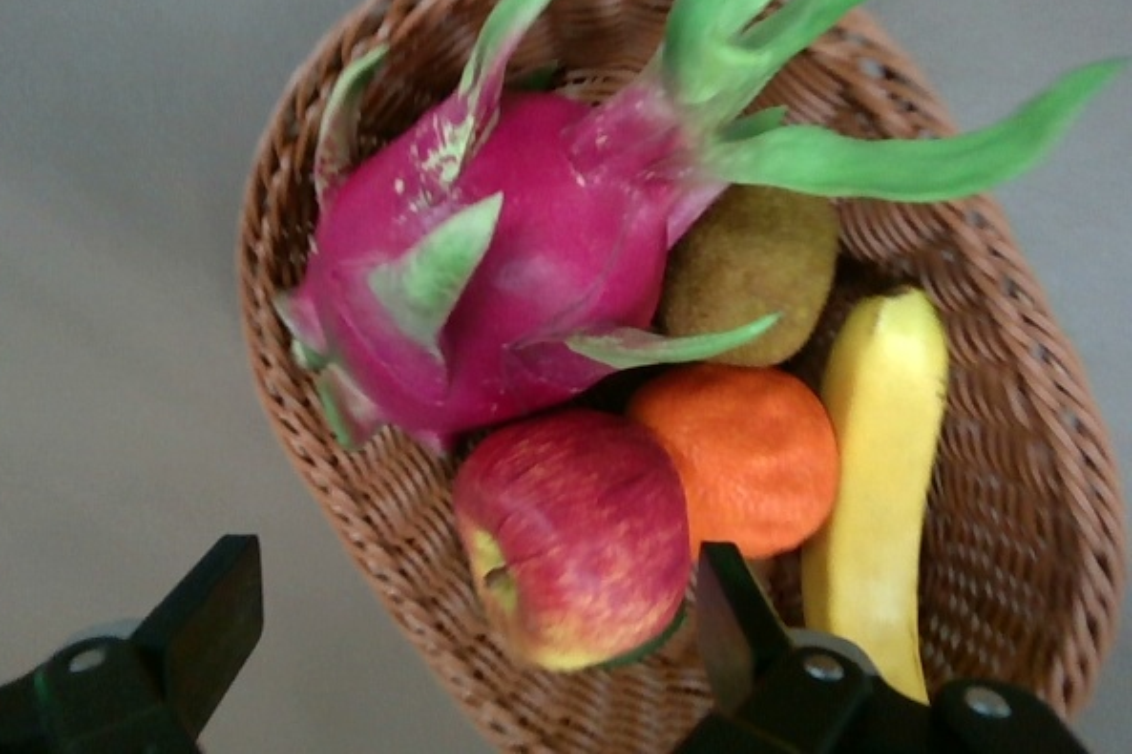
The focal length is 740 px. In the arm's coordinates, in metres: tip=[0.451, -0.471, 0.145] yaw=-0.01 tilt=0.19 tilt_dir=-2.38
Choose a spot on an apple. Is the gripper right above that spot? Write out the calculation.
Apple: at (569, 504)
Where the gripper would land: (506, 506)
Gap right in the picture ≈ 0.017 m
Gap up in the picture ≈ 0.001 m
Picture right, in the arm's axes = (cos(yaw), sin(yaw)) = (cos(-0.01), sin(-0.01)) = (1.000, -0.010)
Picture up, in the arm's axes = (-sin(yaw), cos(yaw)) = (0.010, 1.000)
Move = gap right · picture right + gap up · picture up = 0.017 · (1.000, -0.010) + 0.001 · (0.010, 1.000) = (0.017, 0.001) m
Goal = tip + move = (0.451, -0.471) + (0.017, 0.001) = (0.468, -0.470) m
Length of the move = √(0.017² + 0.001²) = 0.017 m
Lined up (within 0.02 m)? 0.017 < 0.02, so yes
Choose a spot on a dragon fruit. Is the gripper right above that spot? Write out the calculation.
Dragon fruit: at (480, 285)
Where the gripper would land: (506, 506)
Gap right in the picture ≈ -0.004 m
Gap up in the picture ≈ 0.062 m
Picture right, in the arm's axes = (cos(yaw), sin(yaw)) = (cos(-0.01), sin(-0.01)) = (1.000, -0.010)
Picture up, in the arm's axes = (-sin(yaw), cos(yaw)) = (0.010, 1.000)
Move = gap right · picture right + gap up · picture up = -0.004 · (1.000, -0.010) + 0.062 · (0.010, 1.000) = (-0.003, 0.062) m
Goal = tip + move = (0.451, -0.471) + (-0.003, 0.062) = (0.448, -0.409) m
Length of the move = √((-0.003)² + 0.062²) = 0.062 m
Lined up (within 0.02 m)? 0.062 ≥ 0.02, so no
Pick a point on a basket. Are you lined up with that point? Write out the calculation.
Basket: at (1024, 535)
Where the gripper would land: (506, 506)
Gap right in the picture ≈ 0.167 m
Gap up in the picture ≈ -0.039 m
Picture right, in the arm's axes = (cos(yaw), sin(yaw)) = (cos(-0.01), sin(-0.01)) = (1.000, -0.010)
Picture up, in the arm's axes = (-sin(yaw), cos(yaw)) = (0.010, 1.000)
Move = gap right · picture right + gap up · picture up = 0.167 · (1.000, -0.010) + (-0.039) · (0.010, 1.000) = (0.167, -0.041) m
Goal = tip + move = (0.451, -0.471) + (0.167, -0.041) = (0.618, -0.512) m
Length of the move = √(0.167² + (-0.041)²) = 0.172 m
Lined up (within 0.02 m)? 0.172 ≥ 0.02, so no
